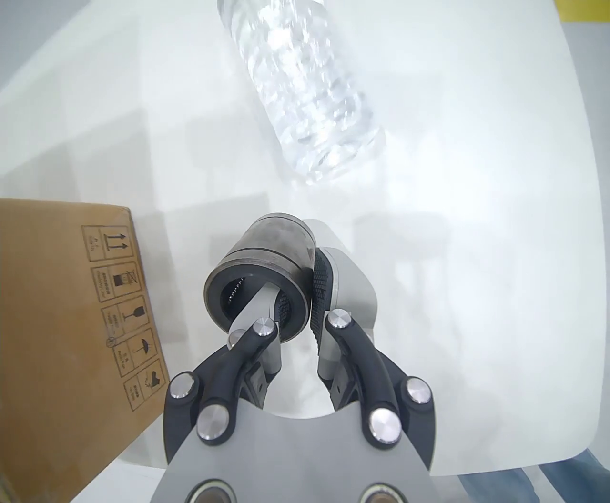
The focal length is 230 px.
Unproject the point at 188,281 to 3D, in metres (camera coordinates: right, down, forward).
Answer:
(-0.119, 0.028, 0.248)

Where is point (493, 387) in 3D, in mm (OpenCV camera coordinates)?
(172, 117, 198)

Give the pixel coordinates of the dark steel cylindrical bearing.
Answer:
[267, 266]

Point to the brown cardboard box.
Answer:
(61, 296)

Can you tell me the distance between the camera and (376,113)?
0.609 feet

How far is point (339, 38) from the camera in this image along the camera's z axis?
0.597ft

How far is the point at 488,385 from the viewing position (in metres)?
0.198

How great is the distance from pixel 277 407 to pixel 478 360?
20.1 centimetres

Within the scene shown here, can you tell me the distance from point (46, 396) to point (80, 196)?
0.209 meters

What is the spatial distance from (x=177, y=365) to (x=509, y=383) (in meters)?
0.334

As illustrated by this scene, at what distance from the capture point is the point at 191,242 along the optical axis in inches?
9.37

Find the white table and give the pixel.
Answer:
[477, 201]

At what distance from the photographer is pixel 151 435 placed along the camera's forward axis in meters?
0.310

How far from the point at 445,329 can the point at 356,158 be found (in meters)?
0.165

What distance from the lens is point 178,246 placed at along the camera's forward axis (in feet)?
0.792

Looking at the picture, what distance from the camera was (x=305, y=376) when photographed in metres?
0.241

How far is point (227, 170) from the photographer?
8.54 inches

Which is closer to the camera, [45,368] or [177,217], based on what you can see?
[45,368]

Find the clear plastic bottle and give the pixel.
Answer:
(305, 95)
